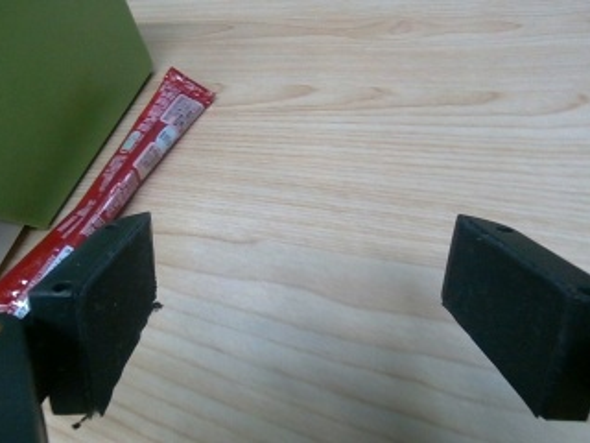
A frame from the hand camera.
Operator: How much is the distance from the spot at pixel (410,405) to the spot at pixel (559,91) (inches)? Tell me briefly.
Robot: They're about 6.0 inches apart.
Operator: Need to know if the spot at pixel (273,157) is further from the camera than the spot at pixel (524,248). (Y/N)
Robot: Y
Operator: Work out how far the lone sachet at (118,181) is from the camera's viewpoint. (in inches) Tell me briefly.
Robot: Close to 6.6 inches.
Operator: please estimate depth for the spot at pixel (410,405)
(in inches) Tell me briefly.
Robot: 4.6 inches or so.
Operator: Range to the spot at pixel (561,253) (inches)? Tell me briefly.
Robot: 5.5 inches or so.
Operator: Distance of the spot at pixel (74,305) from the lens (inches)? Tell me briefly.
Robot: Somewhere near 2.4 inches.
